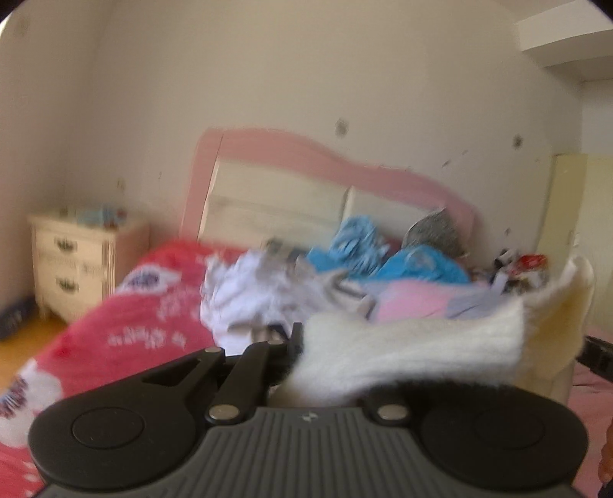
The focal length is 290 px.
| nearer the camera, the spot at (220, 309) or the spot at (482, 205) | spot at (220, 309) |
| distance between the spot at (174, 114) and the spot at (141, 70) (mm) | 357 |
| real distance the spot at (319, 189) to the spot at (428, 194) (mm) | 536 |
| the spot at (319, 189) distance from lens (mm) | 1218 |
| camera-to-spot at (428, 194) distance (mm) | 1285 |
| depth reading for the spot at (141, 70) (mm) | 1044 |
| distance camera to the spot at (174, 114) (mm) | 1127 |
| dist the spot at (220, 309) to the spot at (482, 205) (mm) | 1412 |
